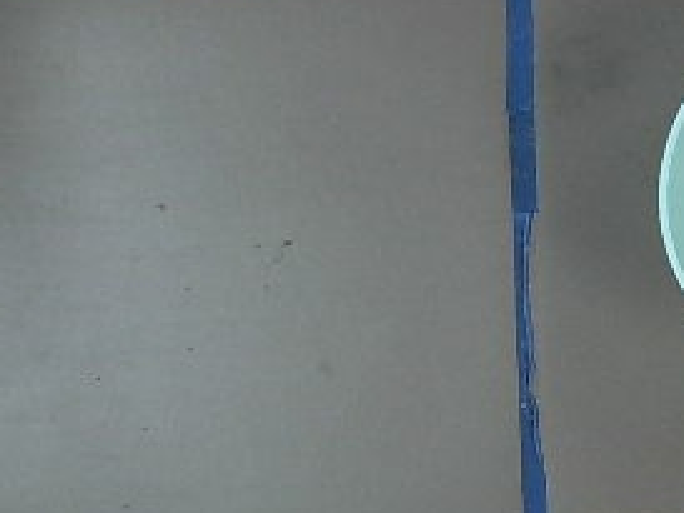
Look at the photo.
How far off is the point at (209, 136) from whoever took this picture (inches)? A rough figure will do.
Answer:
Looks like 18 inches.
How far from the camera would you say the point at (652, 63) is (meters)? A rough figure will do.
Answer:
It's about 0.43 meters away.
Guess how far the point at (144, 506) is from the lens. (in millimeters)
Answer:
497 millimeters, roughly.
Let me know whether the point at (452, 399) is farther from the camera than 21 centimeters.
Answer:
Yes.
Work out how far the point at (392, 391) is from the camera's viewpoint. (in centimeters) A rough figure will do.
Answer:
47 centimeters from the camera.
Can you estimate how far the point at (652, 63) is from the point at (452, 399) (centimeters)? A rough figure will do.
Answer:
Roughly 16 centimeters in a straight line.
